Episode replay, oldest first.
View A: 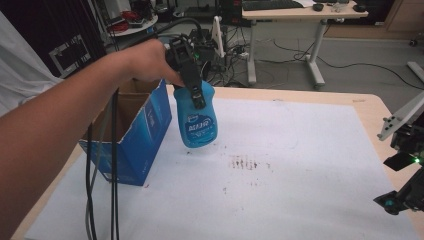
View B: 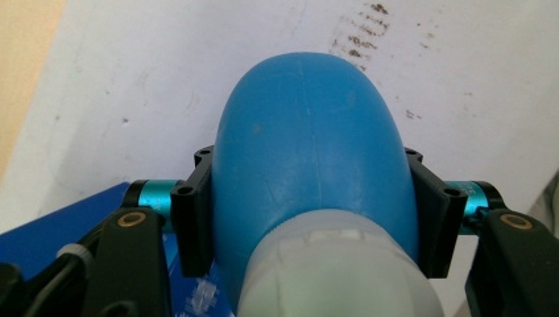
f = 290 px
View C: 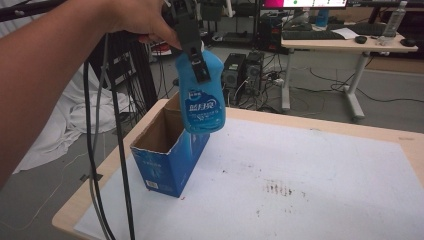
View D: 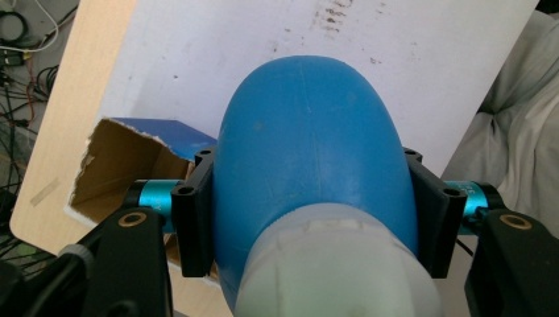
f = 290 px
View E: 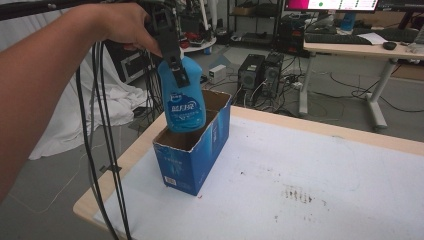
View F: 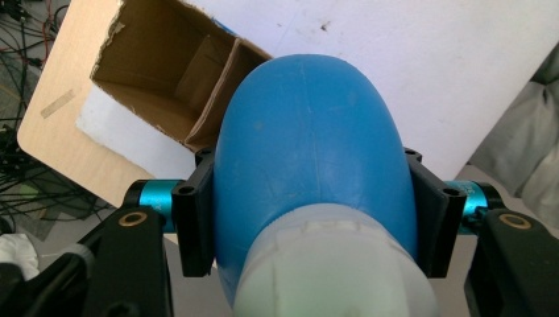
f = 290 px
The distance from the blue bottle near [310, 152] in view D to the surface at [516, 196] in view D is 56.7 centimetres.
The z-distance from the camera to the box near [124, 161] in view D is 34.2 centimetres.
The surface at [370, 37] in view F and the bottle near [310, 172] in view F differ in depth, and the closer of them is the bottle near [310, 172] in view F.
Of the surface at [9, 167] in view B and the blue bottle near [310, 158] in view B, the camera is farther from the surface at [9, 167] in view B.
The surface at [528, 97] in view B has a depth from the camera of 27.6 centimetres.
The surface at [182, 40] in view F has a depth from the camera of 33.9 centimetres.
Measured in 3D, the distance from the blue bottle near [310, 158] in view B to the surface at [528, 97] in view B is 31.3 centimetres.
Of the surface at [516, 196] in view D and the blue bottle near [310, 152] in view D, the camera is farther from the surface at [516, 196] in view D.
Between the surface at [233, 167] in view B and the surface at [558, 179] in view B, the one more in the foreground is the surface at [233, 167] in view B.
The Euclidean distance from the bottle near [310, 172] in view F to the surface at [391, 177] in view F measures 2.6 centimetres.
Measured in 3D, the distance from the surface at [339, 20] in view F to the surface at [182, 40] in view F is 19.9 centimetres.
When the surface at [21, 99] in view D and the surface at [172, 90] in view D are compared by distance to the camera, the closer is the surface at [172, 90] in view D.
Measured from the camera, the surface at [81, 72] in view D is 44.3 centimetres away.
